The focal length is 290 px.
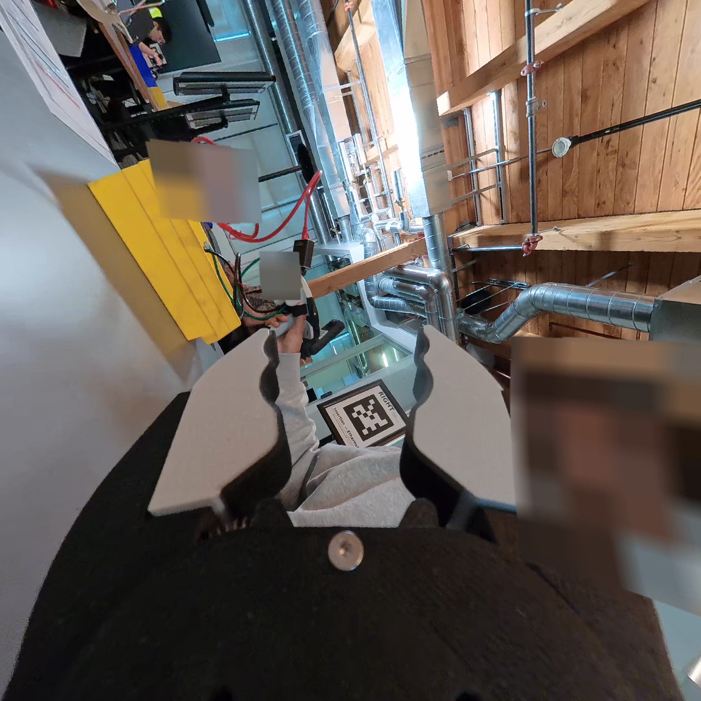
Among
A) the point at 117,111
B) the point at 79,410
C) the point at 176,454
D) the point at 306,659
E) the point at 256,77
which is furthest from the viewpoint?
the point at 117,111

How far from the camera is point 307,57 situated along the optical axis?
4.047 m

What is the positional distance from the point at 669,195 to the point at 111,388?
2929mm

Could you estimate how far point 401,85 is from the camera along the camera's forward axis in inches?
94.32

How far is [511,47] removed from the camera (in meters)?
1.982

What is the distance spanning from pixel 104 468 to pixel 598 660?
0.282 metres

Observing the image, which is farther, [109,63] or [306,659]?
[109,63]

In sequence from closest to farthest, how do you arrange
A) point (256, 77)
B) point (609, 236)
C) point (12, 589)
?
point (12, 589)
point (256, 77)
point (609, 236)

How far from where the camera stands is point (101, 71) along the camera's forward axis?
2.667 metres

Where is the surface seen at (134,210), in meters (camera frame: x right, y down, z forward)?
(-0.318, -0.205, 0.433)

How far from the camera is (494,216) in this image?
122.80 inches

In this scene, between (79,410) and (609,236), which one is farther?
(609,236)

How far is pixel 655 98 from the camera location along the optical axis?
5.723 ft

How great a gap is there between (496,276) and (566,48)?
1.905m

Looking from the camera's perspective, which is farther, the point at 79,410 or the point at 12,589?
the point at 79,410

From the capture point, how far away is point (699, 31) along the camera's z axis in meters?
1.514

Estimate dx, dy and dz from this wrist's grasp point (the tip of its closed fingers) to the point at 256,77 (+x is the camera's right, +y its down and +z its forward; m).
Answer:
(-0.311, -0.898, 0.832)

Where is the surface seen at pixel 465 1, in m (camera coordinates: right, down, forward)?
(0.977, -2.972, 2.503)

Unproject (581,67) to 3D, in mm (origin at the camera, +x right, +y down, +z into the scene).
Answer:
(1564, -1912, 1988)

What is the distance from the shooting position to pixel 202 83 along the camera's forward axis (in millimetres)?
939

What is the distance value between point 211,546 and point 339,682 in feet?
0.090

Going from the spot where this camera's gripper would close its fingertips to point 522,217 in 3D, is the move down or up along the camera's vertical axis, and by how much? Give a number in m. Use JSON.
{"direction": "up", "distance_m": 1.274}

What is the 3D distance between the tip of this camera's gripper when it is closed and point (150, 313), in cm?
41.8

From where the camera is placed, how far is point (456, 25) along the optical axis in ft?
8.690

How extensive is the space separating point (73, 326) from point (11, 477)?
5.75 inches

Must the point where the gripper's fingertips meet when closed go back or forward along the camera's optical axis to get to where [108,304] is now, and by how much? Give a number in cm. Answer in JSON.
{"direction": "forward", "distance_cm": 18.6}

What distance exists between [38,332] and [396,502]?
1.314 ft
